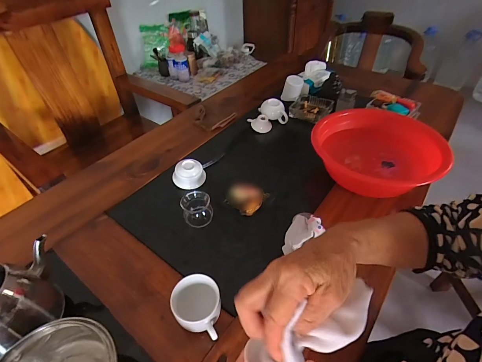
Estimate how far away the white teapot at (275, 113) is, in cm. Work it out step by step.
Endpoints: (263, 101), (288, 121)
Physical span ≈ 10.5 cm
Span in pixels = √((288 - 263)² + (121 - 101)²) = 32 px
Focal length ≈ 280 px
Depth = focal length × physical span / span in pixels = 280 × 10.5 / 32 = 91.9 cm
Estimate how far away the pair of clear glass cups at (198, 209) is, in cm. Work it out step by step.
Endpoints: (196, 190), (196, 228)
Physical span ≈ 8.3 cm
Span in pixels = 228 - 190 = 38 px
Depth = focal length × physical span / span in pixels = 280 × 8.3 / 38 = 61.2 cm
